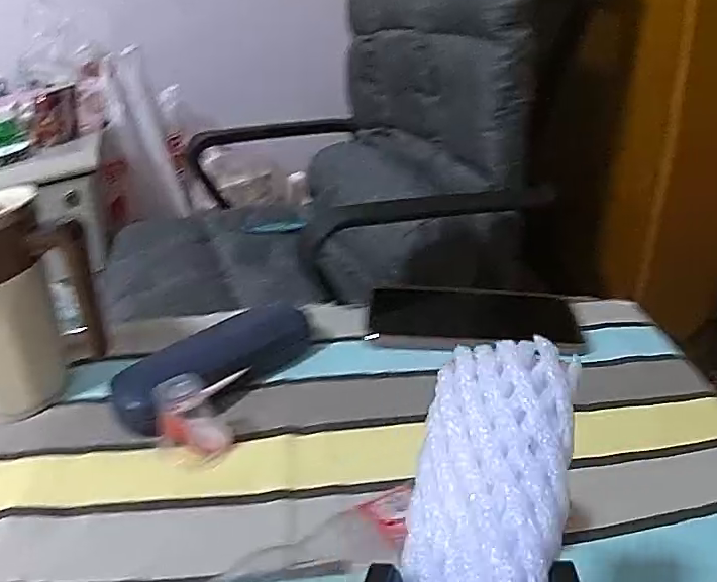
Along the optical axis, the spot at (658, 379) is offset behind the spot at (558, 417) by 0.257 m.
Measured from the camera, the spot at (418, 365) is 0.403 m away.
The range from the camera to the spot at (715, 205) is 0.684 m.
